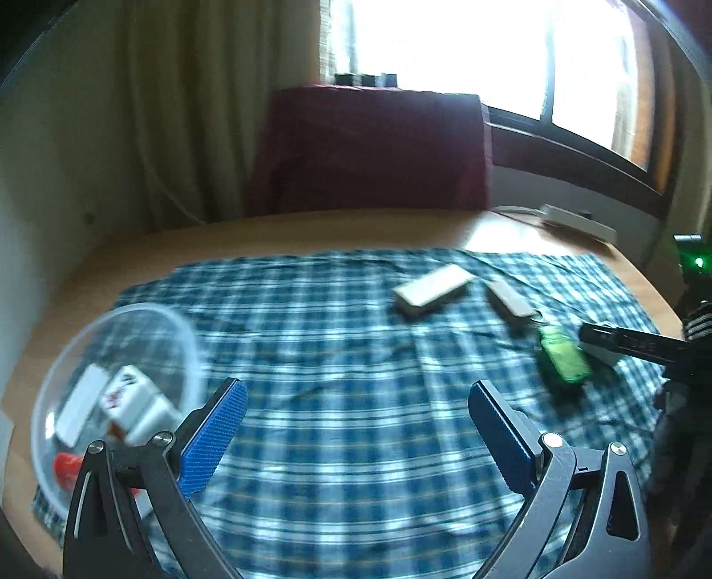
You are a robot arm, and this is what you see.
> Need depth of the bowl at pixel column 182, row 330 from the camera.
~7.7 inches
> what is distance between the spot at pixel column 252, row 282 and the bowl at pixel column 182, row 330
~4.8 inches
> Judging by depth only, is the spot at pixel column 182, row 461 nearer to the viewer than the spot at pixel column 305, row 438? Write 1 for yes and 0 for no.
1
> depth check: the spot at pixel column 521, row 432 vs the spot at pixel column 324, row 272, which is farther
the spot at pixel column 324, row 272
